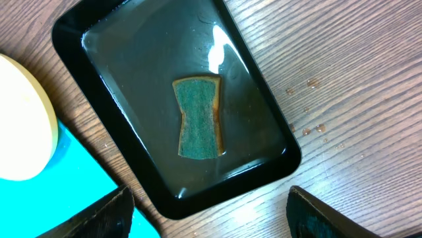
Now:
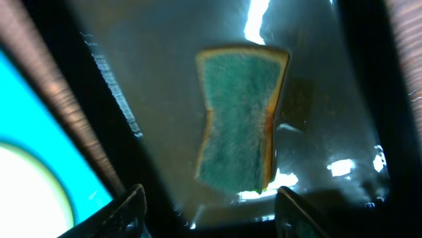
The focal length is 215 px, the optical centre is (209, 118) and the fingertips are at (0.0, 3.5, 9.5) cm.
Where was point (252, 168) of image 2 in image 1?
[209, 142]
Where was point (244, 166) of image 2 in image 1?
[205, 142]
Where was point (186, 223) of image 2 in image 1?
[175, 195]
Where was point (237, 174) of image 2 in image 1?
[201, 146]
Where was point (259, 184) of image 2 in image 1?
[215, 151]
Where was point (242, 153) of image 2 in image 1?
[202, 133]
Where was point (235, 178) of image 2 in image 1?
[200, 149]
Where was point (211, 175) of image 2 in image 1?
[187, 151]
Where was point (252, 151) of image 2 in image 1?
[208, 132]
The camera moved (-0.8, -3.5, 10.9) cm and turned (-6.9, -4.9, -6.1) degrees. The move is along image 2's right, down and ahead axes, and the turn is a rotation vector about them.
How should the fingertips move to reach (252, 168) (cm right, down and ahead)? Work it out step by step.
In image 1: (209, 142)
Lens distortion: small
With the camera's turn undone = (209, 142) rotated by (6.9, 4.9, 6.1) degrees = (226, 117)
Parallax in y = 117 - 168 = -51 px
Pixels from centre = 117 - 118 = -1 px
Depth = (focal length × move down - pixels from centre × move ahead) / parallax = (215 × (-3.5) - (-1) × 10.9) / (-51) = (-752.5 - (-10.9)) / (-51) = -741.6 / (-51) = 14.5 cm
Right of the camera = (x - centre x) × depth / focal length = (252 - 209) × 14.5 / 215 = 2.9 cm
Down from the camera = (y - centre y) × depth / focal length = (168 - 118) × 14.5 / 215 = 3.4 cm
Offset = (right, down, depth) - fingertips = (2.9, 3.4, 14.5) - (0.0, 3.5, 9.5) = (2.9, -0.1, 5.0) cm
Is that point where the fingertips would close? no
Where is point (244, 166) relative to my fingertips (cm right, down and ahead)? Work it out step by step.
In image 1: (205, 142)
Lens distortion: small
With the camera's turn undone = (205, 142) rotated by (6.9, 4.9, 6.1) degrees = (222, 116)
Parallax in y = 116 - 166 = -50 px
Pixels from centre = 116 - 118 = -2 px
Depth = (focal length × move down - pixels from centre × move ahead) / parallax = (215 × (-3.5) - (-2) × 10.9) / (-50) = (-752.5 - (-21.8)) / (-50) = -730.7 / (-50) = 14.6 cm
Right of the camera = (x - centre x) × depth / focal length = (244 - 209) × 14.6 / 215 = 2.4 cm
Down from the camera = (y - centre y) × depth / focal length = (166 - 118) × 14.6 / 215 = 3.3 cm
Offset = (right, down, depth) - fingertips = (2.4, 3.3, 14.6) - (0.0, 3.5, 9.5) = (2.4, -0.2, 5.1) cm
Is that point where the fingertips would close? no
